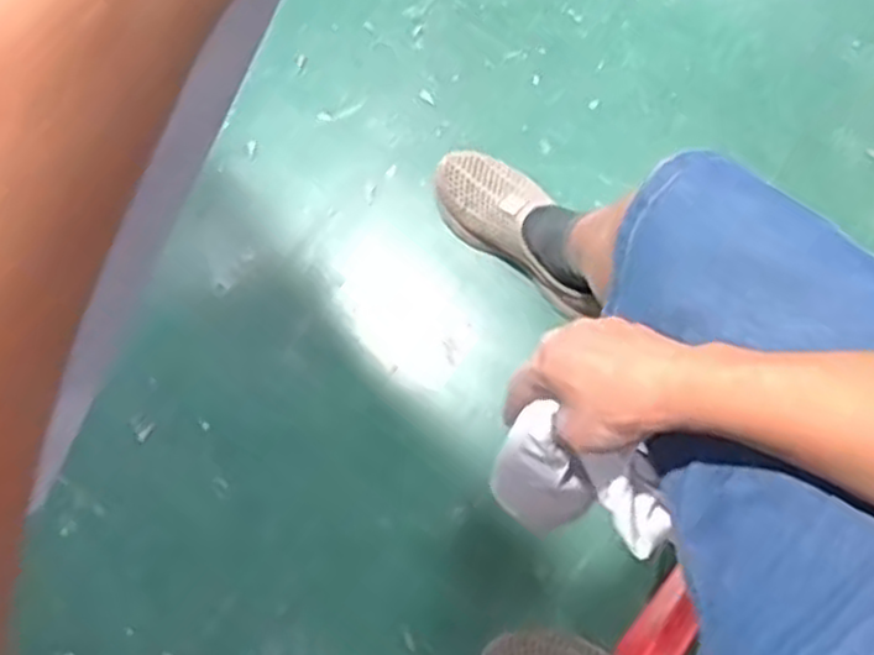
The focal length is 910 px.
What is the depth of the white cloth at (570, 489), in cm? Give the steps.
Edge pixels: (498, 450), (671, 537)
Actual size: about 12.0 cm
Apparent size = sqrt((671 - 498)^2 + (537 - 450)^2) = 194 px
Distance from the camera = focal length * actual size / apparent size = 910 * 12.0 / 194 = 56.3 cm
